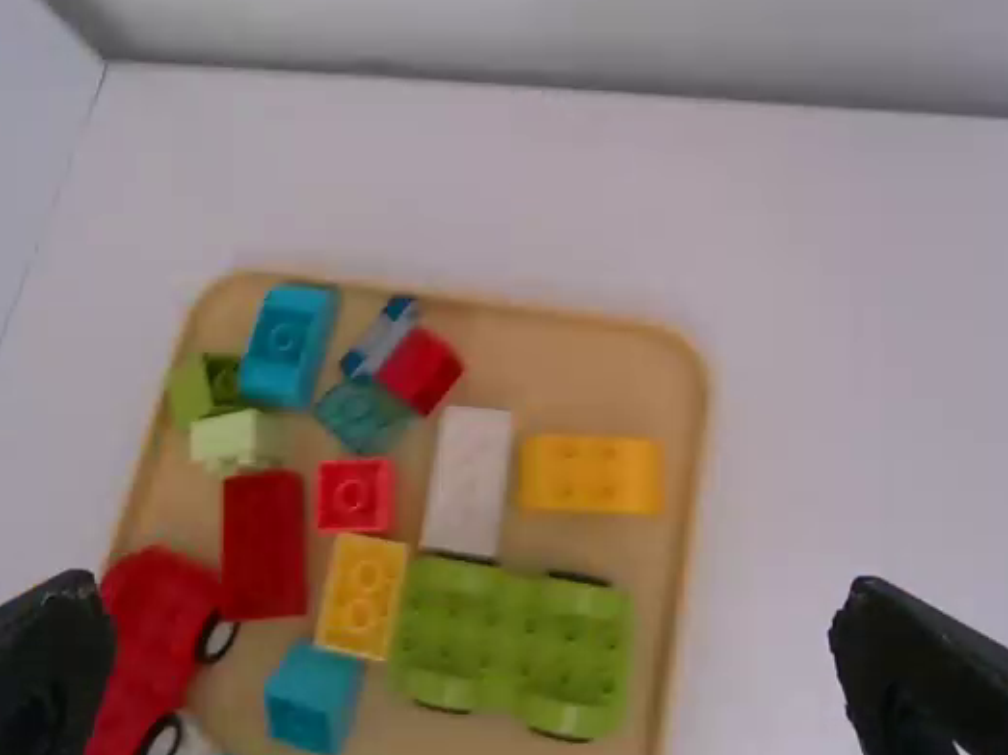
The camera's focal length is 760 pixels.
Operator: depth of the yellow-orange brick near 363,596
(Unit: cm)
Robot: 32.1 cm
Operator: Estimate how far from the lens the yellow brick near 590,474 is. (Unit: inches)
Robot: 12.5 in
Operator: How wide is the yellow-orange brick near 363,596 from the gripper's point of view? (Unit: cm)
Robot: 3.4 cm
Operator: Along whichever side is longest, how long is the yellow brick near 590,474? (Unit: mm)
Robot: 63 mm
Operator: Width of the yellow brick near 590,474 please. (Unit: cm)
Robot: 3.2 cm
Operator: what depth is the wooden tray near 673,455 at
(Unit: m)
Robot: 0.333 m
